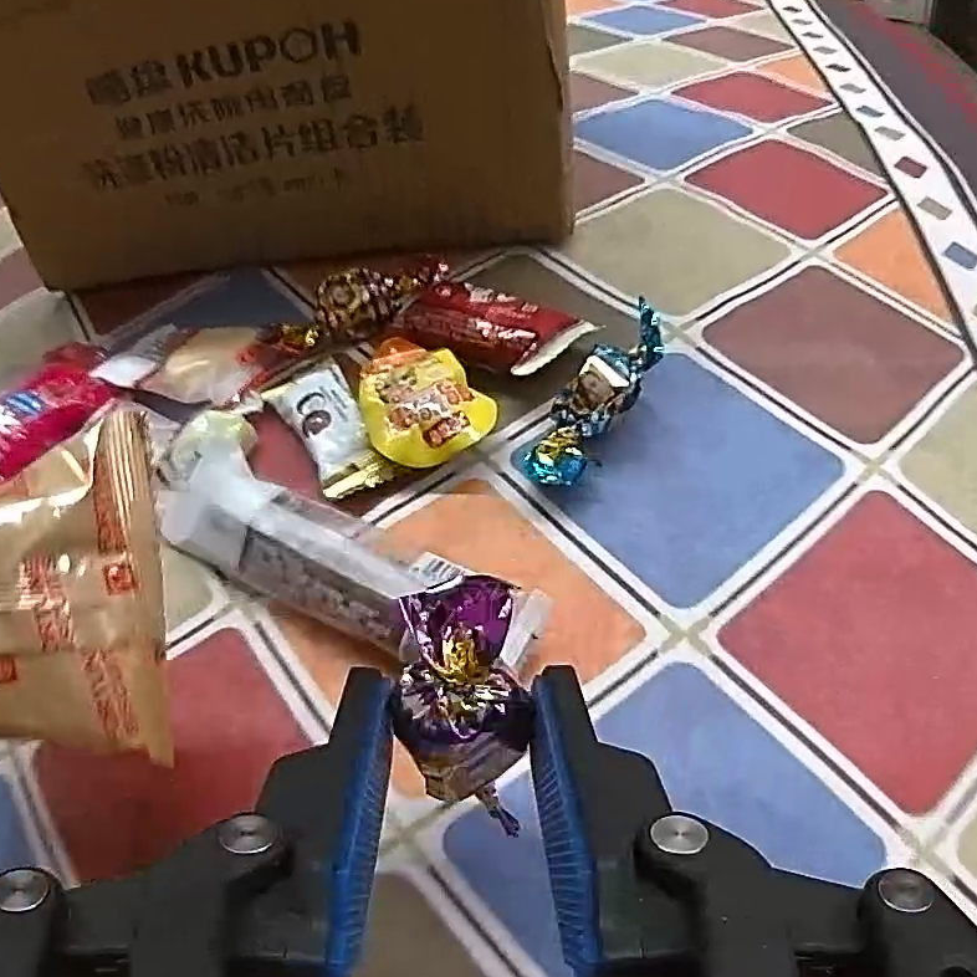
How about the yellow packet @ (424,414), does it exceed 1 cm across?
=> yes
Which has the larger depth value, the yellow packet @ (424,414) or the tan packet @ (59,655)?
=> yellow packet
